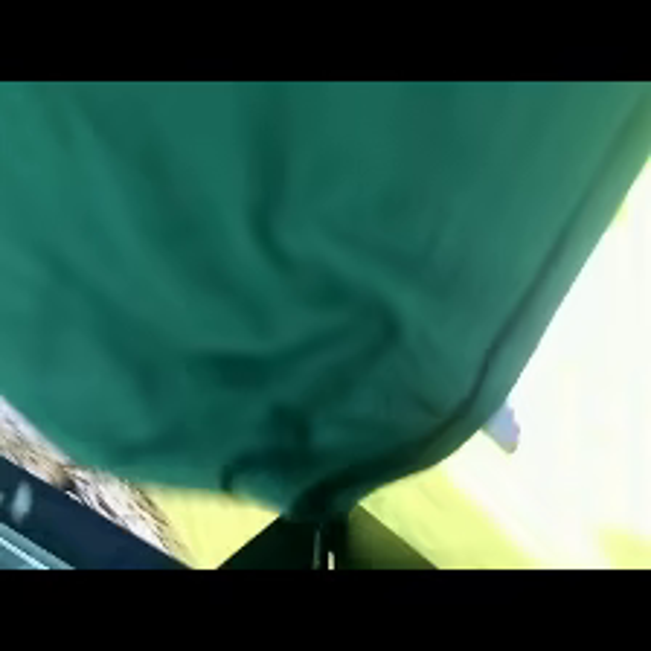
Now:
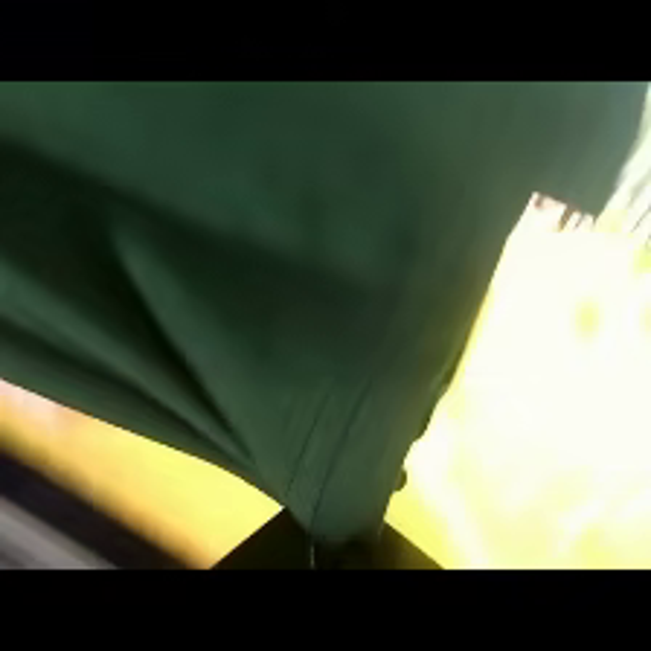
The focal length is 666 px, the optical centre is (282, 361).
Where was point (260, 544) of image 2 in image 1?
on the gripper
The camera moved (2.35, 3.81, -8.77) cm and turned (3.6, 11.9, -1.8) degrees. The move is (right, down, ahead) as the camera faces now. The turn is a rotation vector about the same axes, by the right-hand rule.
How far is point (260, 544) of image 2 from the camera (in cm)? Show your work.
Match in image 1: it moves with the camera, so can't triangulate
Depth by eye ≈ 12.5 cm
